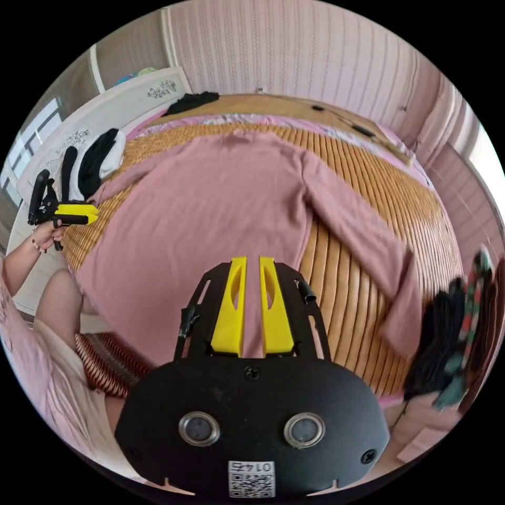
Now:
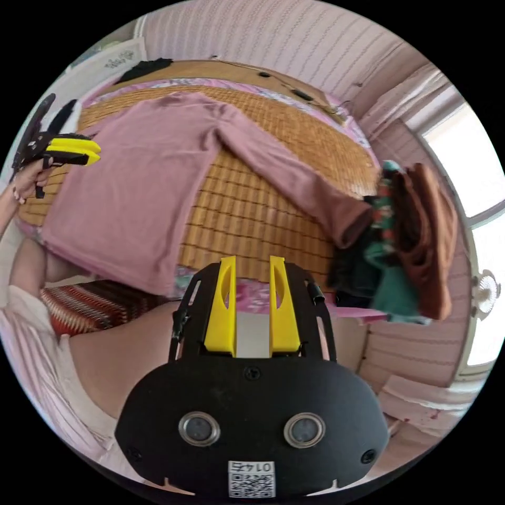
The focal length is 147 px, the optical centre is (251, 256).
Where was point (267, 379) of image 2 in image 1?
on the gripper
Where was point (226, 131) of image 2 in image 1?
[321, 197]
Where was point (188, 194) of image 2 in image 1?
hidden
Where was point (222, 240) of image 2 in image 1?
hidden
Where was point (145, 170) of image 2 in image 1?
[217, 250]
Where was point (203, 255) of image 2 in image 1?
hidden
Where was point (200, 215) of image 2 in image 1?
hidden
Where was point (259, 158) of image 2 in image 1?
[360, 239]
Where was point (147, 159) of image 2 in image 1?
[216, 230]
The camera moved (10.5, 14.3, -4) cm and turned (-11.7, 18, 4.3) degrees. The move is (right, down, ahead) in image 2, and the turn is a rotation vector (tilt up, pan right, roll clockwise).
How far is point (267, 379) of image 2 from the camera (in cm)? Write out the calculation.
Same point in image 1: it moves with the camera, so can't triangulate
Estimated depth ~ 4.1 cm
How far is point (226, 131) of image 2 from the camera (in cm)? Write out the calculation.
Same point in image 1: (321, 197)
Lens distortion: too large to triangulate
Estimated depth ~ 29.0 cm
